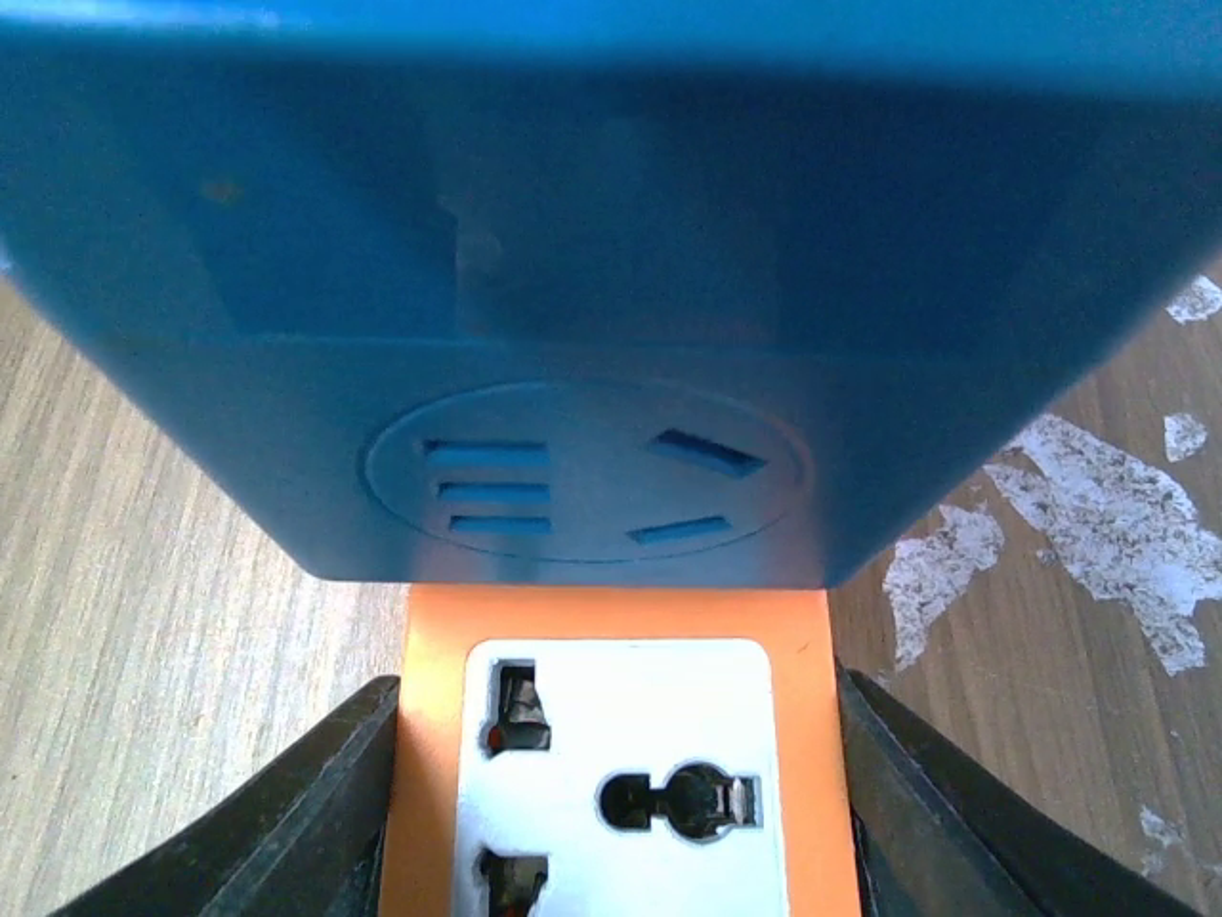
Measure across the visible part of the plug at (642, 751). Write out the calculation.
Physical size ≈ 4.8 cm
Endpoints: (396, 751), (842, 751)
Apparent size = 842 - 396 = 446 px
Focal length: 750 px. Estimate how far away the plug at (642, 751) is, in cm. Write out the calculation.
Distance from the camera = focal length × physical size / apparent size = 750 × 4.8 / 446 = 8.1 cm
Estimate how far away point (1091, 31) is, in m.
0.031
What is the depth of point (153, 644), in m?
0.117
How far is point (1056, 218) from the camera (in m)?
0.035
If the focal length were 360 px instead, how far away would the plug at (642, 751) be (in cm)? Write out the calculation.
Distance from the camera = focal length × physical size / apparent size = 360 × 4.8 / 446 = 3.9 cm
